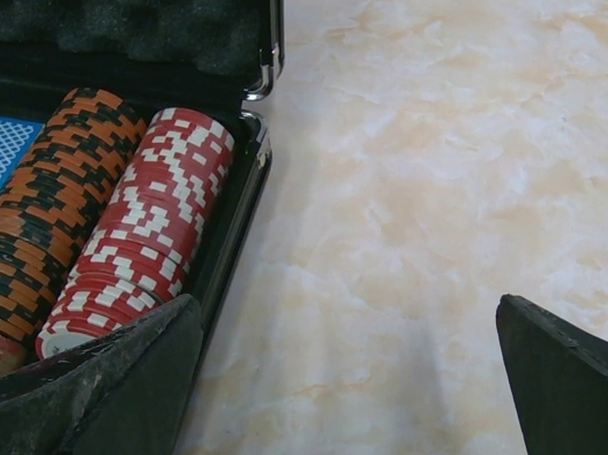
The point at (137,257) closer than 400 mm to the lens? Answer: yes
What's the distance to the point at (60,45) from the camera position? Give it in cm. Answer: Its depth is about 25.2 cm.
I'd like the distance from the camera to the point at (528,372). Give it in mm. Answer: I'd estimate 117 mm.
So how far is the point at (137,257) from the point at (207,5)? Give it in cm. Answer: My estimate is 11.4 cm.
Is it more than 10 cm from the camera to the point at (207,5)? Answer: yes
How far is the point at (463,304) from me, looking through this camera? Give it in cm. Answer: 21.8 cm, roughly.
